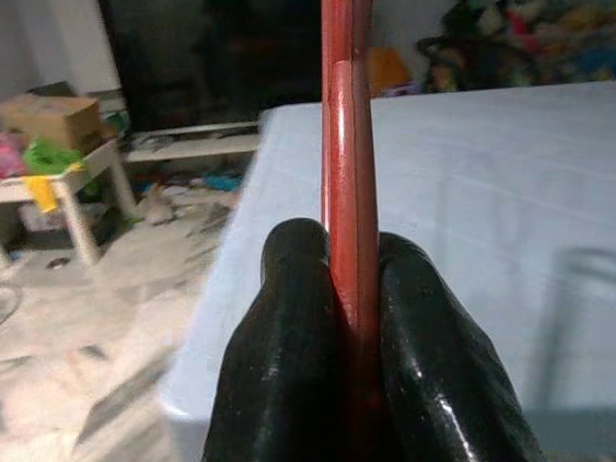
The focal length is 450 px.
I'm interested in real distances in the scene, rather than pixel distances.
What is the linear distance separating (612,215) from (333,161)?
415 mm

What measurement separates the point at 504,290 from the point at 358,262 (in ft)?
0.896

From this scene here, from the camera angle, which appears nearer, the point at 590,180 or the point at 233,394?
the point at 233,394

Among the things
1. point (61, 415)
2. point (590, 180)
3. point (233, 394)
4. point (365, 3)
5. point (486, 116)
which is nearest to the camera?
point (233, 394)

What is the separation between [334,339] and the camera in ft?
0.207

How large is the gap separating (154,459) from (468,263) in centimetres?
97.7

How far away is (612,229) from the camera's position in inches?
14.76

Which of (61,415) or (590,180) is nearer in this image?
(590,180)

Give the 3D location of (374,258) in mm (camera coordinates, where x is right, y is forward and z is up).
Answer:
(11, 75, -5)

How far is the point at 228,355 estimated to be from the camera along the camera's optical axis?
0.065m

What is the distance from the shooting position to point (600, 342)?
0.857 feet

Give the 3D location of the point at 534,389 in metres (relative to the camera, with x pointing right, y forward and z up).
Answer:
(0.121, 0.235, -0.085)

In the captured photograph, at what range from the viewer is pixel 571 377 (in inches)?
9.42

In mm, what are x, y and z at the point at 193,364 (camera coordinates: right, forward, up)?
(-70, 270, -81)

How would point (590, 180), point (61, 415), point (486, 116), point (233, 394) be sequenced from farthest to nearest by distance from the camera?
point (61, 415) → point (486, 116) → point (590, 180) → point (233, 394)

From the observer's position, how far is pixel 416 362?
5.9cm

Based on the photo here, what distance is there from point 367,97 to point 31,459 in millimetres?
1305

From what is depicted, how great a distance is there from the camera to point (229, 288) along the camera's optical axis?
0.339m

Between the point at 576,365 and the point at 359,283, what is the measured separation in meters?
0.235

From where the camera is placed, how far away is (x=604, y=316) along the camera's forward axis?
0.917 feet

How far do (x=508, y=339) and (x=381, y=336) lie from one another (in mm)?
235

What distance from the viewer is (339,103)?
0.311ft

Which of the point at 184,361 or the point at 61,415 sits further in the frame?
the point at 61,415
